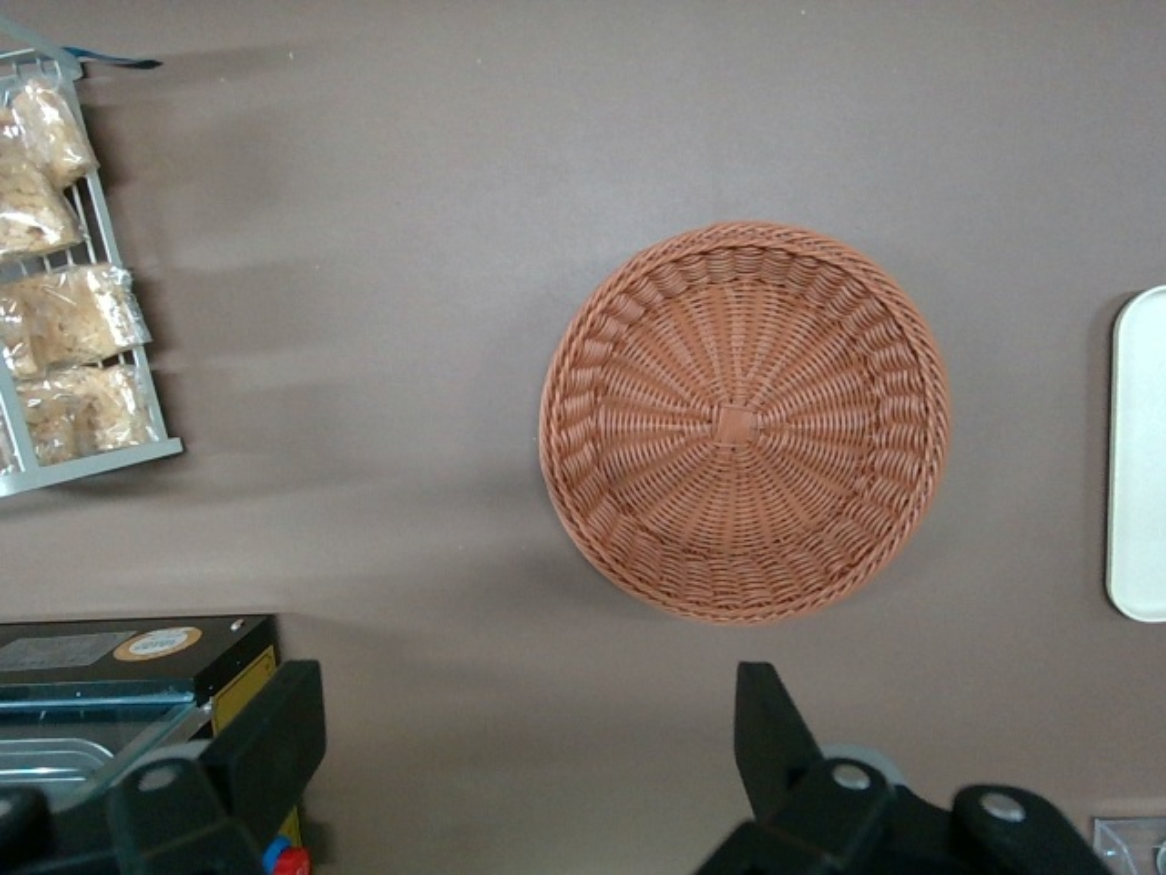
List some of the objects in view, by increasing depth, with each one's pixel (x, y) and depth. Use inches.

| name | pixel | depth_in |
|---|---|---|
| clear plastic container | [70, 753] | 18.3 |
| black and yellow box | [82, 704] | 19.5 |
| clear plastic food package | [48, 126] | 20.3 |
| clear plastic food package | [17, 354] | 20.3 |
| gray plastic crate | [33, 55] | 20.5 |
| clear plastic food package | [50, 405] | 20.9 |
| clear plastic food package | [81, 314] | 21.0 |
| clear plastic food package | [115, 412] | 21.6 |
| round wicker basket | [744, 422] | 21.7 |

